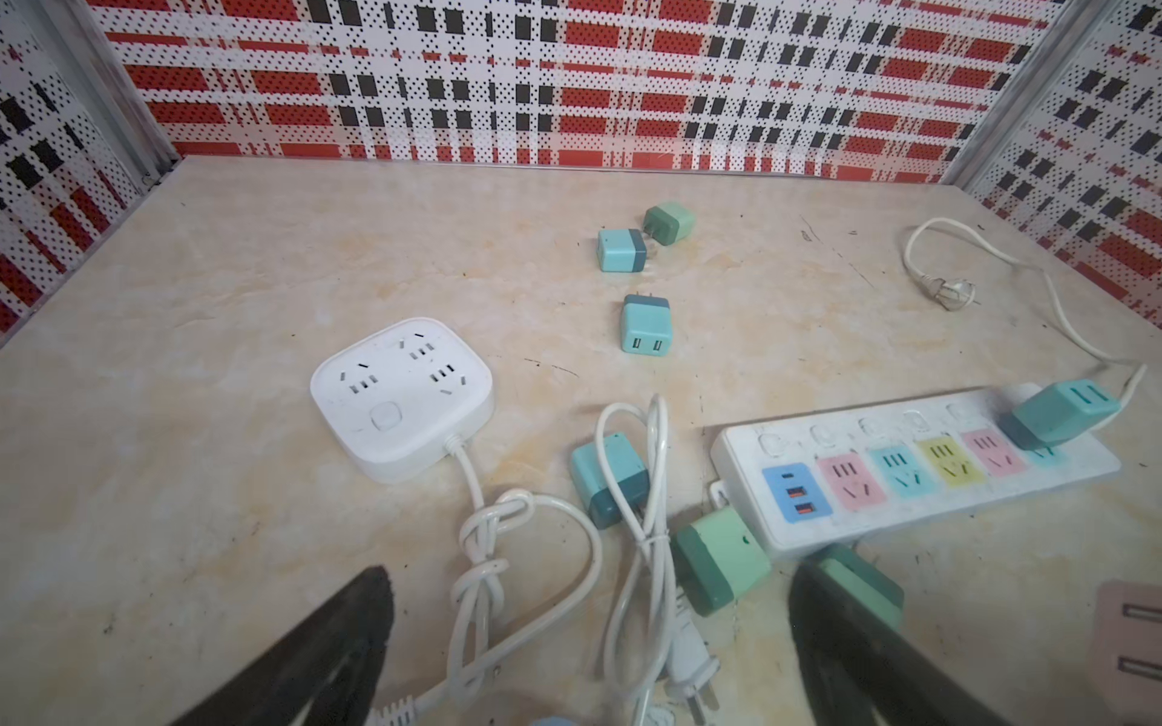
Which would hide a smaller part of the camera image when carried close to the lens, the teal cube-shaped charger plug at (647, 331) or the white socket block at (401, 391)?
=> the teal cube-shaped charger plug
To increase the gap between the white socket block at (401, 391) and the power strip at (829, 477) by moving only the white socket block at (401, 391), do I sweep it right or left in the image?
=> left
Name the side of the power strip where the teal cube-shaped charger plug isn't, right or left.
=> right
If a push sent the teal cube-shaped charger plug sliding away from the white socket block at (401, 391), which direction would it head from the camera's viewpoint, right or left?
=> right
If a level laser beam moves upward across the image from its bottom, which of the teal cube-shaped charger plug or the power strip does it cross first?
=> the power strip
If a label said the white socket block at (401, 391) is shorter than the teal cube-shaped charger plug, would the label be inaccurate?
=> yes
